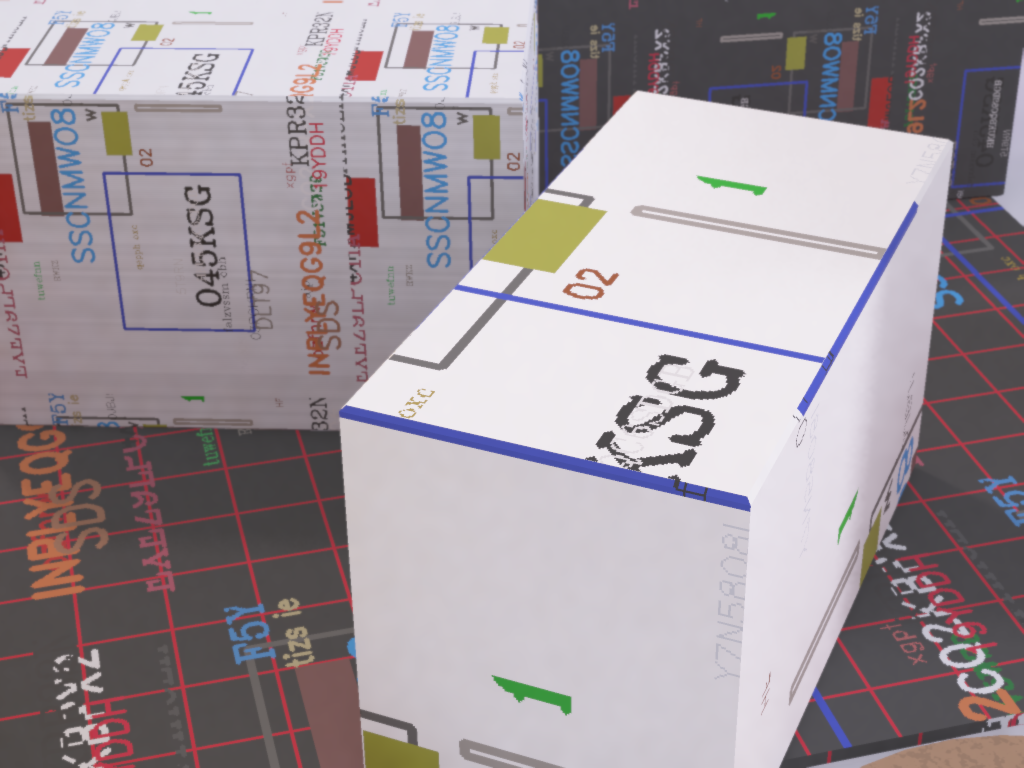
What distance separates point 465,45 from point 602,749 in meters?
0.156

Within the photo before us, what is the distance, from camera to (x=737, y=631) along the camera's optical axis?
0.269 metres

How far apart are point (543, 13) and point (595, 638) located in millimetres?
208

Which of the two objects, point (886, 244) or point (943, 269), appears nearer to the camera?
point (886, 244)

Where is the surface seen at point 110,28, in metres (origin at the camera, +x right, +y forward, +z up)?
(-0.082, 0.395, 0.072)

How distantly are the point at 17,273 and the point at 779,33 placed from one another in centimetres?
18.8

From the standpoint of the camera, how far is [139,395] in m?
0.401

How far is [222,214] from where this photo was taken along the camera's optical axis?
378 mm

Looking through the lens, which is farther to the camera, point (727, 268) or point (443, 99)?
point (443, 99)

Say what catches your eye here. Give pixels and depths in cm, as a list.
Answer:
- box (645, 448): 26.8 cm

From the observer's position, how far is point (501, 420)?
0.275 metres

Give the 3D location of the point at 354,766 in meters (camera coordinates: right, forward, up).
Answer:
(-0.026, 0.319, -0.063)

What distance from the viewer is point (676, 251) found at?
317mm

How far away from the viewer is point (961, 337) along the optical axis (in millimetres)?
434

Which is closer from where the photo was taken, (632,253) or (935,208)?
(632,253)

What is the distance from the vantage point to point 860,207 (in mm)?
330

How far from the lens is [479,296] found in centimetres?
30.5
